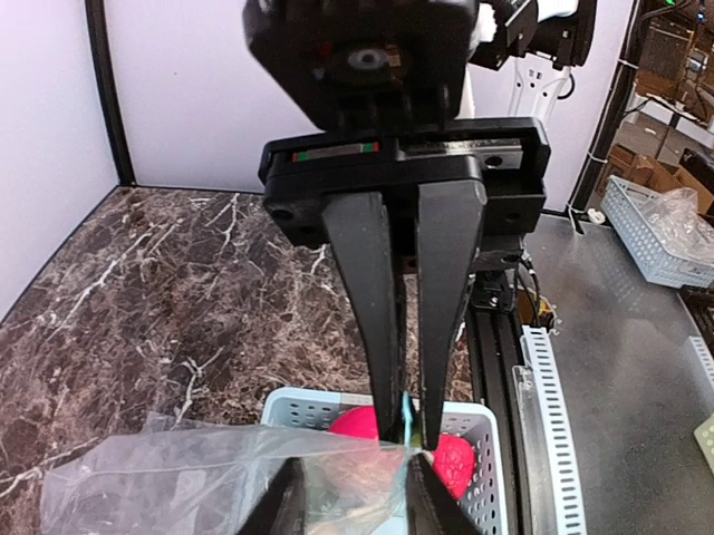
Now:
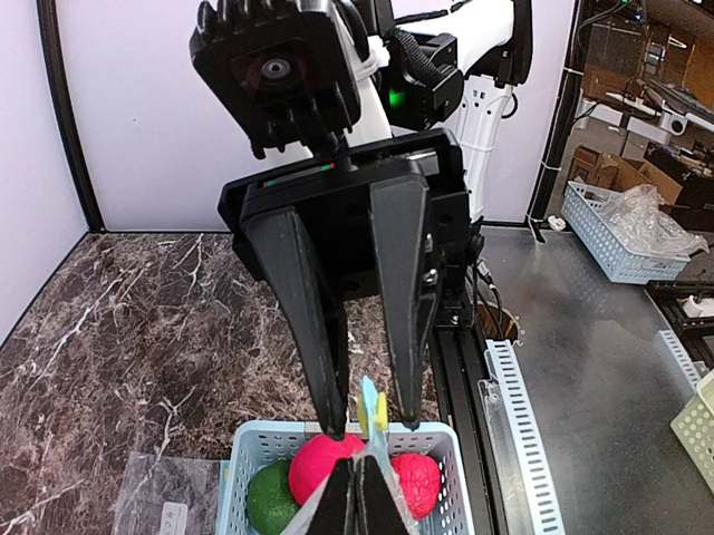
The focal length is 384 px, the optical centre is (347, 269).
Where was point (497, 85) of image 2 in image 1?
[554, 66]
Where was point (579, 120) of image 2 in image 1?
[629, 115]
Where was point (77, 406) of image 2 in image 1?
[96, 360]
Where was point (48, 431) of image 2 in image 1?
[63, 385]
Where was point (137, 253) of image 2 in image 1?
[169, 209]
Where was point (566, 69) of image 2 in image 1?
[620, 61]
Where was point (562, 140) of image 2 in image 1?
[611, 133]
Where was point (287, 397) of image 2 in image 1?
[318, 366]
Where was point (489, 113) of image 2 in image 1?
[545, 95]
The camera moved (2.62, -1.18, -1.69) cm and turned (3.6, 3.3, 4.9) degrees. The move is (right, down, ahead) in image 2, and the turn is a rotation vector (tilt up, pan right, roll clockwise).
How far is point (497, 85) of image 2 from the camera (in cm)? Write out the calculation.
Match in image 1: (554, 66)
Lens distortion: too large to triangulate
Estimated depth ≈ 40.3 cm
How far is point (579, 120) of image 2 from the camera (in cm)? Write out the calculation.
Match in image 1: (629, 115)
Lens distortion: too large to triangulate
Estimated depth ≈ 61.0 cm
